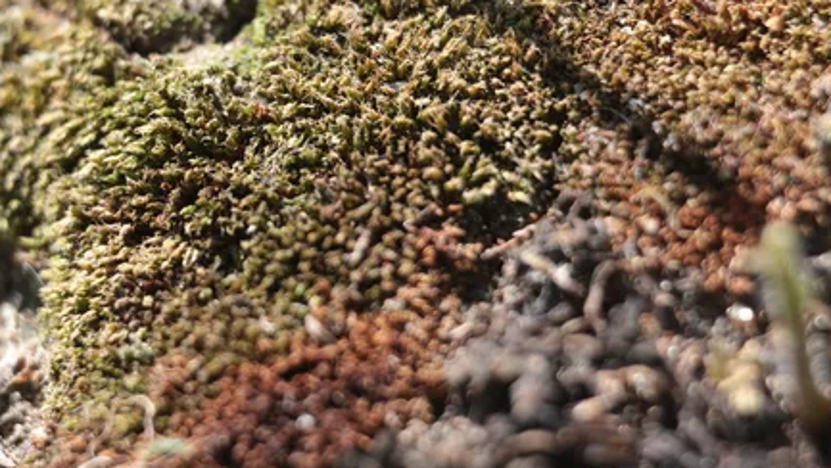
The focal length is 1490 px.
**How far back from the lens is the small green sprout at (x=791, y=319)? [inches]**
3.3 inches

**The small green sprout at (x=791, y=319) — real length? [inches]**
0.5 inches

